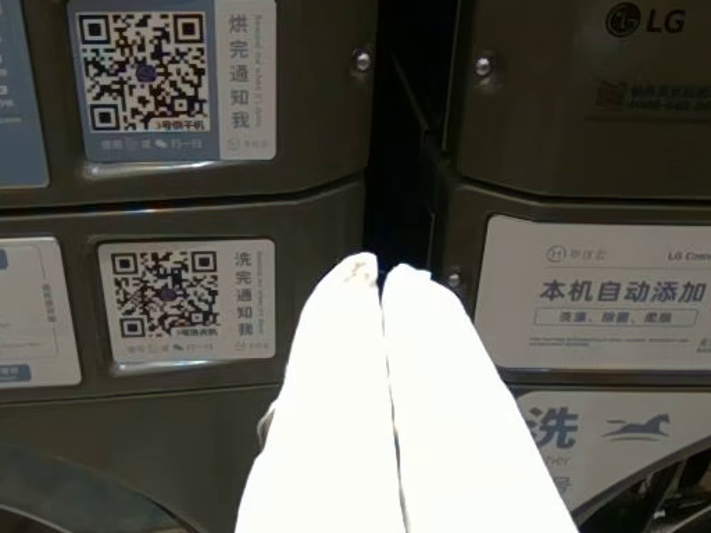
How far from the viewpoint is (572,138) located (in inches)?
20.06

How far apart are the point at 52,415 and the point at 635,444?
0.394m

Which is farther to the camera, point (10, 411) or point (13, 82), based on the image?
point (10, 411)

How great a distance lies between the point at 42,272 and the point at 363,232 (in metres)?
0.209

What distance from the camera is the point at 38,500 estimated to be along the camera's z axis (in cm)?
62.2

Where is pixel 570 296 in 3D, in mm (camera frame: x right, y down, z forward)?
(130, 19, 566)

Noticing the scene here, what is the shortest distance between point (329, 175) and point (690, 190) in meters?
0.203

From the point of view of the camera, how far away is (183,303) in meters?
0.544

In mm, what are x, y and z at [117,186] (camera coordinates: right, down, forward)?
(-129, -43, 493)

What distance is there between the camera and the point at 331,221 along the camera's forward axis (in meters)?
0.542

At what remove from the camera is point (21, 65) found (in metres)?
0.446

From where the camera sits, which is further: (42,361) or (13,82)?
(42,361)

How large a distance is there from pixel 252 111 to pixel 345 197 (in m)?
0.083

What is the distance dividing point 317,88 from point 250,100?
0.118 feet

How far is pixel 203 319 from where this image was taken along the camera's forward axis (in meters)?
0.554

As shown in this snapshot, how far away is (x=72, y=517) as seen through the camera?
63.5 cm

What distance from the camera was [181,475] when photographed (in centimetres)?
62.1

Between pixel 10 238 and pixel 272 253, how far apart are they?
0.148 m

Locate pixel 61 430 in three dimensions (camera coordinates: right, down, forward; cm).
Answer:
(-19.1, 10.7, 57.9)

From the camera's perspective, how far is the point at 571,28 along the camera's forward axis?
0.478 meters
